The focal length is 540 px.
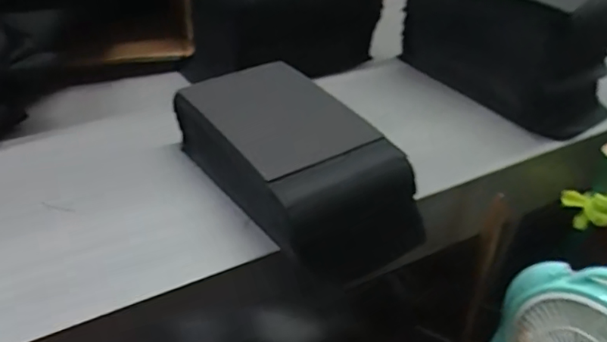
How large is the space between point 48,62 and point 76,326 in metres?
0.375

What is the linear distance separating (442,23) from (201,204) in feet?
1.582

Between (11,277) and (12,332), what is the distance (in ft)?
0.230

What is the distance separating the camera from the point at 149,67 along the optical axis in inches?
32.68

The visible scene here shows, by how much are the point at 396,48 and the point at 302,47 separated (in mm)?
176

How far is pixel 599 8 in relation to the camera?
72.7 cm

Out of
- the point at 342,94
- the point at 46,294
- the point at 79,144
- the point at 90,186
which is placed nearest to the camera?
the point at 46,294

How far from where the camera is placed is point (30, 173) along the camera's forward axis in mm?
649

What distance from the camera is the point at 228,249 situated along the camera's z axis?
1.866 feet

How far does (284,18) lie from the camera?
2.603ft

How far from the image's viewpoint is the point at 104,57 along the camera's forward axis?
2.554 feet

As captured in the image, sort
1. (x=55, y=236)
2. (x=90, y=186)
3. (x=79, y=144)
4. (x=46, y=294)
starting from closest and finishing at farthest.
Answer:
(x=46, y=294)
(x=55, y=236)
(x=90, y=186)
(x=79, y=144)

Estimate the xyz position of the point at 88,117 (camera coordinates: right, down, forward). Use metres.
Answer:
(-0.305, -0.076, 0.763)

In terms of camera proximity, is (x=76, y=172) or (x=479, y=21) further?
(x=479, y=21)

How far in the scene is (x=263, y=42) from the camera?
2.683ft

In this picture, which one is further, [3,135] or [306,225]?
[3,135]

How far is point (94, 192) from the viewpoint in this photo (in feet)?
2.056

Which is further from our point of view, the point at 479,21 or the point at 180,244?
the point at 479,21

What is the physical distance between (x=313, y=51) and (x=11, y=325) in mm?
581

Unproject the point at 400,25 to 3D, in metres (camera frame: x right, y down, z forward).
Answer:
(0.162, -0.243, 0.899)

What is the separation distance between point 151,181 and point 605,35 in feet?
2.164

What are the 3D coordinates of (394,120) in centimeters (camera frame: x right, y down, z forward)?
(13.0, -7.1, 76.4)

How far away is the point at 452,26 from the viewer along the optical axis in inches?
32.30
